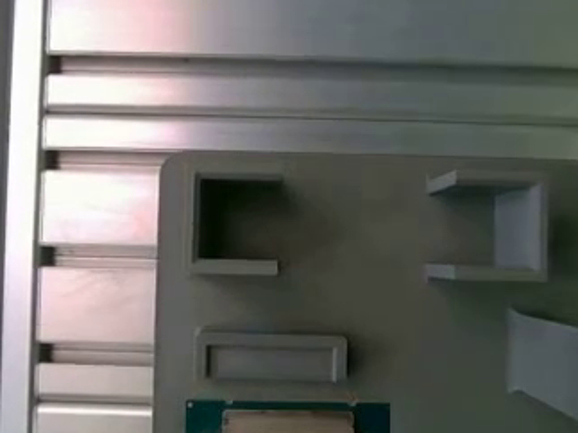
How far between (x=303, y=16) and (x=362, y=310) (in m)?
0.123

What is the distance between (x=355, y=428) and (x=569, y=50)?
0.680ft

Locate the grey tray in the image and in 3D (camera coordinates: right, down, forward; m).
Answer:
[446, 371], at (0.063, 0.062, 0.287)

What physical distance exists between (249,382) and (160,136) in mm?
106

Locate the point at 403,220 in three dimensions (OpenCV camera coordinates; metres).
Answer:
(0.046, 0.002, 0.289)

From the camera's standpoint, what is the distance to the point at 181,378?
281 millimetres

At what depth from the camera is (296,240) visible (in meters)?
0.286

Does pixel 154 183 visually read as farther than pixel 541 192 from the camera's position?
Yes

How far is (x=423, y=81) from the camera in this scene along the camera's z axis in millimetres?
299

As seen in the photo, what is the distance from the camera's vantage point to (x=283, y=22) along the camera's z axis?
0.295 meters

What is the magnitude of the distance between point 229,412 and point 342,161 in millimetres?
146

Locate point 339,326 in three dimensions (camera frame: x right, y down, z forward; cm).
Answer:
(2.0, 4.4, 28.5)

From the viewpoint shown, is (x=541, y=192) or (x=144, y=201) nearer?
(x=541, y=192)

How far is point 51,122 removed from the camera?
290 mm

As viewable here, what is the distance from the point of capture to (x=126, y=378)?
287 millimetres

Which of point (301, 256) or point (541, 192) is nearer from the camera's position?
point (541, 192)

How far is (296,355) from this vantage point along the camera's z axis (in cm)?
27.3

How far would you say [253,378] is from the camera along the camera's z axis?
0.274m
